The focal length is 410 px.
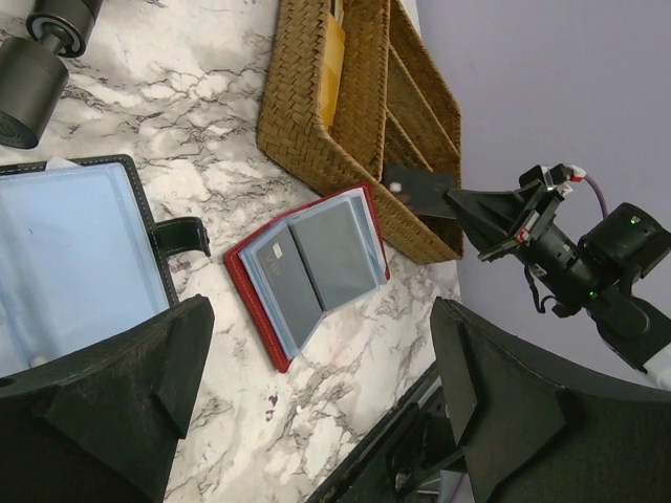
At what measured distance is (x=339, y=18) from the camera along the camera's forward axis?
1.467 feet

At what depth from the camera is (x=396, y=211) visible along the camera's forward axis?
0.41 metres

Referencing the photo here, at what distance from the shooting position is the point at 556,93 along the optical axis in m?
0.66

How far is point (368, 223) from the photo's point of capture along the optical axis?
0.36 metres

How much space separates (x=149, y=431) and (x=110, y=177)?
16.0cm

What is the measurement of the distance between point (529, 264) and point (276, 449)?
1.122ft

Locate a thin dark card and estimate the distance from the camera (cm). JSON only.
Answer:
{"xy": [416, 192], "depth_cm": 44.7}

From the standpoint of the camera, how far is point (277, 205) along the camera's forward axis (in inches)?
13.45

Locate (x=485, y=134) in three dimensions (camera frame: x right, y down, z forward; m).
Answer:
(0.258, -0.214, 0.718)

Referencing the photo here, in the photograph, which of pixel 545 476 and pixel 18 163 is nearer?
pixel 545 476

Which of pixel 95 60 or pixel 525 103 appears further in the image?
pixel 525 103

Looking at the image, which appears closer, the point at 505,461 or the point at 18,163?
the point at 505,461

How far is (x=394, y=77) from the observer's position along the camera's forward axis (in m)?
0.47

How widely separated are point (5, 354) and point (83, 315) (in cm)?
3.4

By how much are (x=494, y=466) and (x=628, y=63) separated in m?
0.73

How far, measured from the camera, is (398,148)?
455 mm

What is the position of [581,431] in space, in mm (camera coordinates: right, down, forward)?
(35, 25, 58)

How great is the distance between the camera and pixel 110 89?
229mm
